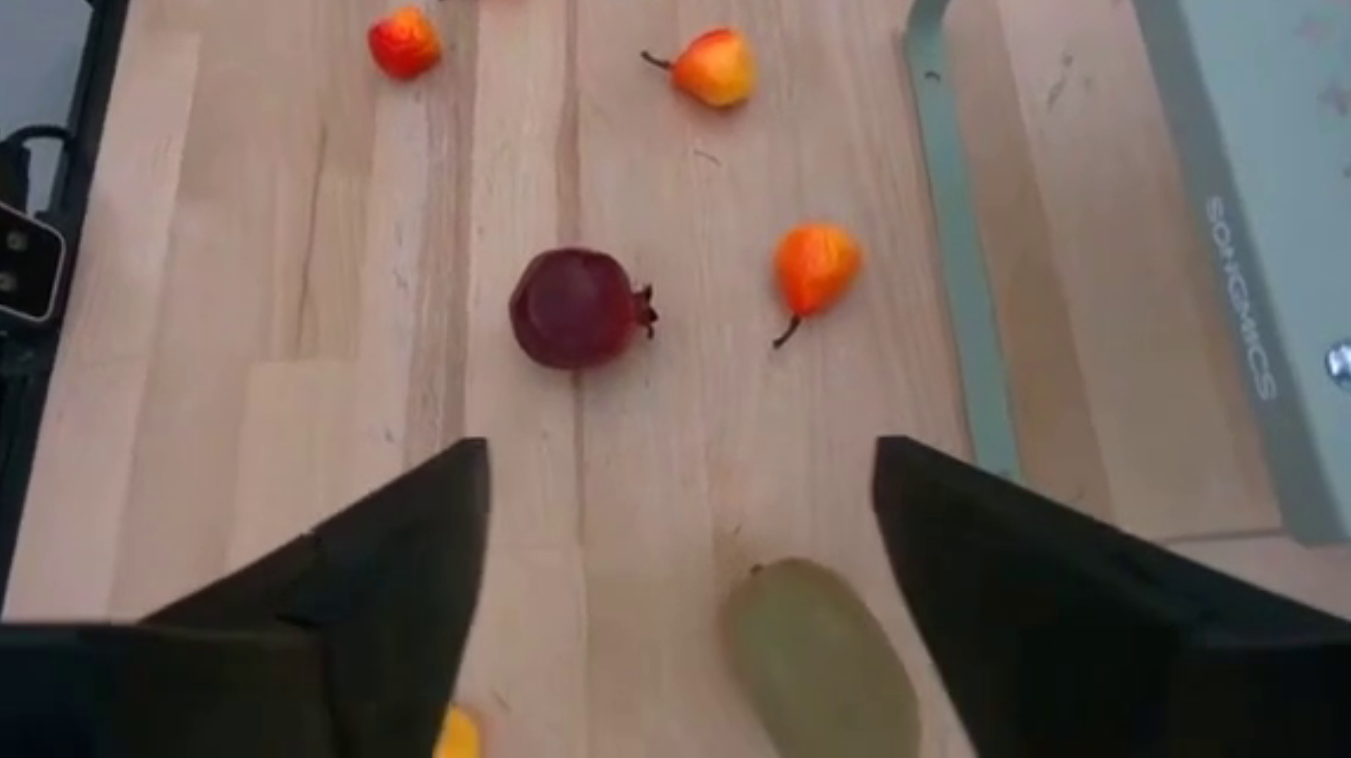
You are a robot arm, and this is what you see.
**Question:** A sideways reach starts at the dark-red ball and ends at the brown kiwi. Which image direction is that, right or left?
A) right
B) left
**Answer:** A)

**Question:** Which way, right or left, should the view swing so the shot moves off the brown kiwi and onto the dark-red ball?
A) left
B) right
**Answer:** A)

